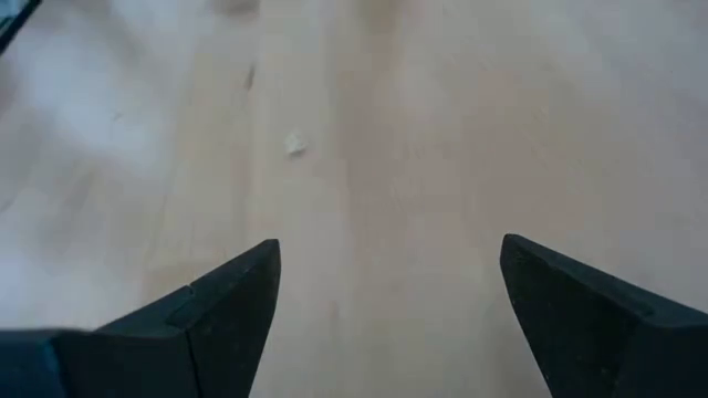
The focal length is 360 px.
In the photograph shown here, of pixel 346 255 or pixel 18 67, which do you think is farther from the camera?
pixel 18 67

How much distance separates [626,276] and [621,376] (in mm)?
70

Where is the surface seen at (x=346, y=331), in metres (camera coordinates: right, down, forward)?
(-0.003, 0.044, 0.122)

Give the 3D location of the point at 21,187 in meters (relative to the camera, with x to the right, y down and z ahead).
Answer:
(-0.185, -0.007, 0.197)

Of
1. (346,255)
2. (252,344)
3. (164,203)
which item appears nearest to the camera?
(252,344)

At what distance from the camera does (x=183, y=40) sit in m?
0.265

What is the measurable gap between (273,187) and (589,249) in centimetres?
13.0

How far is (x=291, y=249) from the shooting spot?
145 mm

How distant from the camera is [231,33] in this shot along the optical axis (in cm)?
25.9

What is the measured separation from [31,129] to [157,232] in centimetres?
15.2

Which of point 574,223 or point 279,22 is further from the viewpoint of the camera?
point 279,22

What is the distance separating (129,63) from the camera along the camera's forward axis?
0.259 meters

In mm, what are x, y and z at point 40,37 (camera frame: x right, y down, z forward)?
(-275, -143, 311)

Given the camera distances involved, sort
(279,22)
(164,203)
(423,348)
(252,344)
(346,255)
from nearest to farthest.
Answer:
(252,344), (423,348), (346,255), (164,203), (279,22)

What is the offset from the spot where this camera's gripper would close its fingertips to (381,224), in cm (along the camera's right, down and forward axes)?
(0.0, -0.9, 3.6)

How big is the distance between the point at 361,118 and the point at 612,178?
0.114 meters

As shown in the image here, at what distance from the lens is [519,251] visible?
0.096 m

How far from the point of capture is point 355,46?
0.735 ft

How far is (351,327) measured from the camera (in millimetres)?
122

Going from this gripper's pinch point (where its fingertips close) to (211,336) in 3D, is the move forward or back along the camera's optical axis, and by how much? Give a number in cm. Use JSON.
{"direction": "back", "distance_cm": 4.4}

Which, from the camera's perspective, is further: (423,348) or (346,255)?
(346,255)

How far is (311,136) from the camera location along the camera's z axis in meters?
0.183

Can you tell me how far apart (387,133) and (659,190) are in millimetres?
112

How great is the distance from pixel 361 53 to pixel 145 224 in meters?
0.153

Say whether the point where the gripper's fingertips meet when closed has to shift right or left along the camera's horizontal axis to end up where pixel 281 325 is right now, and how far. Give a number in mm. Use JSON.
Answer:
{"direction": "left", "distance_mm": 36}

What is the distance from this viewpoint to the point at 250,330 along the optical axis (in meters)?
0.083

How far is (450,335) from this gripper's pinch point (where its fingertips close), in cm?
3.3
